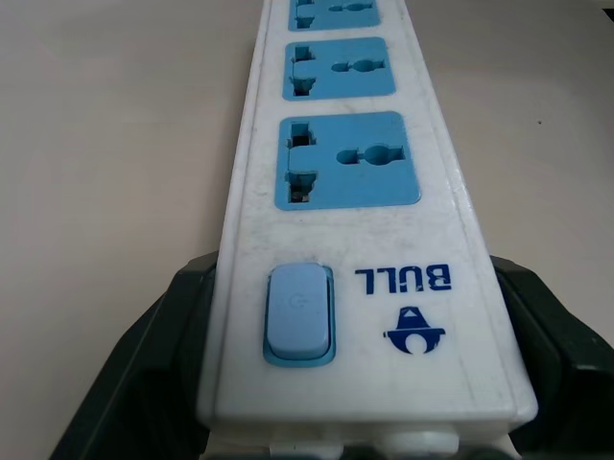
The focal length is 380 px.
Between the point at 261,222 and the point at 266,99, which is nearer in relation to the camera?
the point at 261,222

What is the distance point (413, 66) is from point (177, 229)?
91mm

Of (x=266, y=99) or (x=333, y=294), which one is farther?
(x=266, y=99)

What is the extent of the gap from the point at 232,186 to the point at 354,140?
3.2 cm

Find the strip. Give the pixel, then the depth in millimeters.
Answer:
(350, 163), 95 millimeters

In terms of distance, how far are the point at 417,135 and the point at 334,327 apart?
5.4cm

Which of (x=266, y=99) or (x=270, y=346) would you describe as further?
(x=266, y=99)

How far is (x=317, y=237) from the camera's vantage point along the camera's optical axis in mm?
77

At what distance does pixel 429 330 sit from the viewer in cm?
6.6

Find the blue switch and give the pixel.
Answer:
(299,314)

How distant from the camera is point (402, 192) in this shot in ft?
0.27

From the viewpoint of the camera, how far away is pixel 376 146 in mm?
92

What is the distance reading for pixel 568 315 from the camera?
0.06 metres

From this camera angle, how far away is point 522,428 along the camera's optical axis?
63 millimetres

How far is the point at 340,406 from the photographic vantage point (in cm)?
6.1

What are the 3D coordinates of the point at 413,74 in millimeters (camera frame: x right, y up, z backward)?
(30, 46, -108)

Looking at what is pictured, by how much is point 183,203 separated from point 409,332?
97 mm

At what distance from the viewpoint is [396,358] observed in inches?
2.50

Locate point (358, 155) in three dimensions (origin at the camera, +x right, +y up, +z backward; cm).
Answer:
(1.2, 1.8, -9.1)
